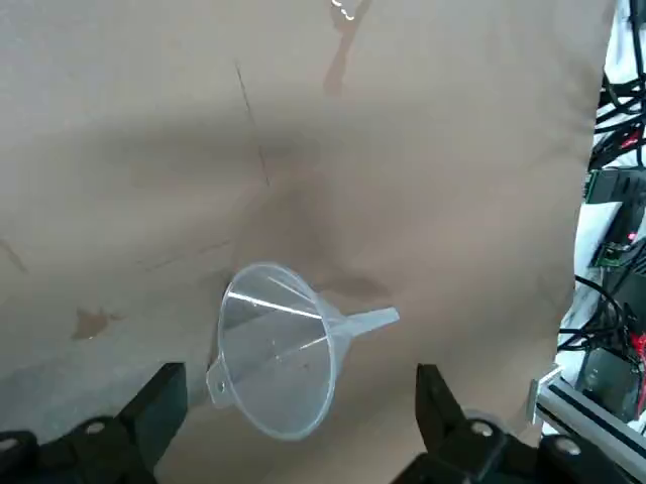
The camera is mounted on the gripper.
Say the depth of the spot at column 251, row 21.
It's 17.7 centimeters away.
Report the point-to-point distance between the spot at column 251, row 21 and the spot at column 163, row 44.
Best guess: 4.1 centimeters.
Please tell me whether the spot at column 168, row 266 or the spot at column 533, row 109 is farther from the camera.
It would be the spot at column 533, row 109.
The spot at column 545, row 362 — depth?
Maybe 45.6 centimeters.
